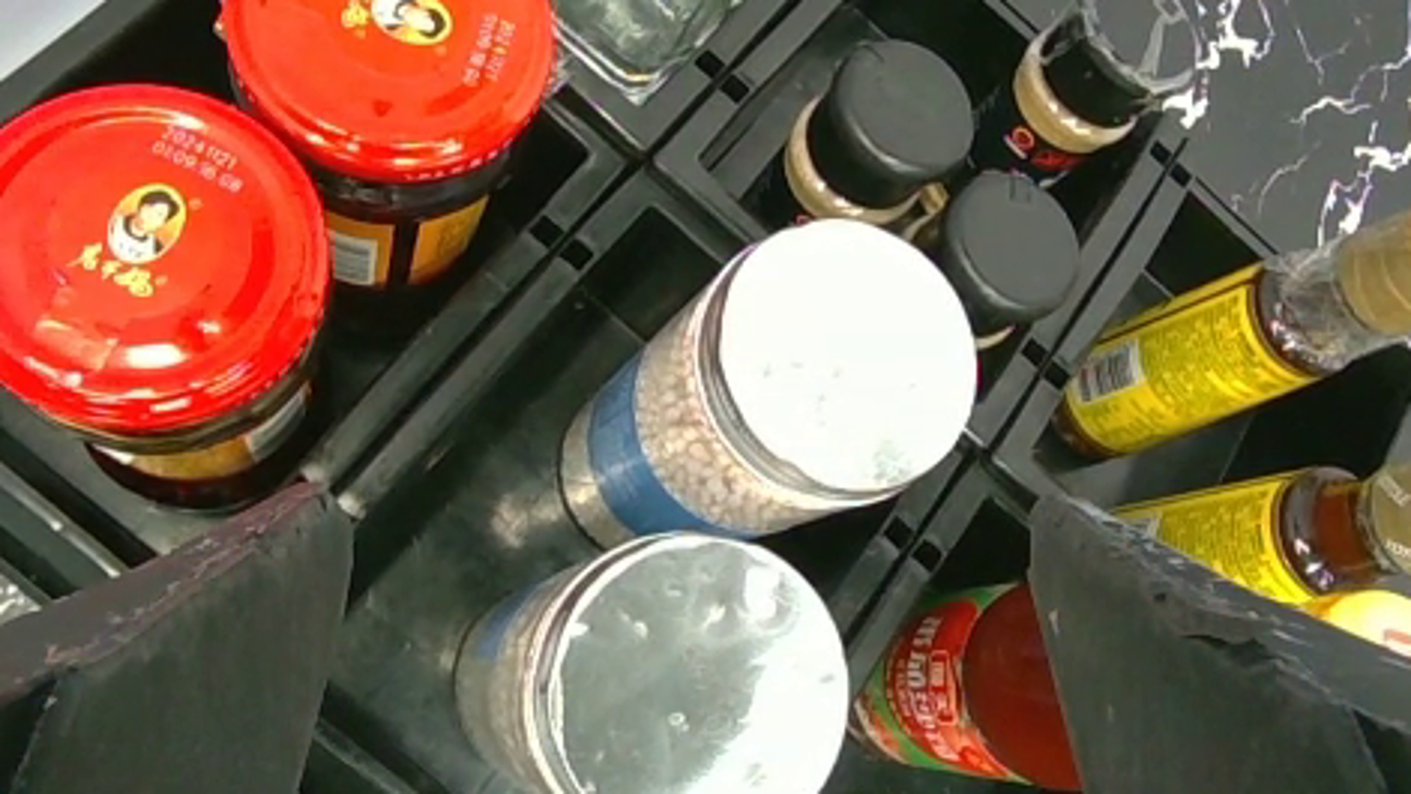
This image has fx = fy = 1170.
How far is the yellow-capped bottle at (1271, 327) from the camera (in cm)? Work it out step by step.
Actual size ≈ 3.6 cm
Opposite edges: (1246, 268), (1296, 386)
Size in the image = sqrt((1296 - 1246)^2 + (386 - 268)^2) = 128 px
Distance = focal length * actual size / size in the image = 1170 * 3.6 / 128 = 32.9 cm
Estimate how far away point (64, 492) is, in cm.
30.8
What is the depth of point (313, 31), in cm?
22.9
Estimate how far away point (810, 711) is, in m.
0.213
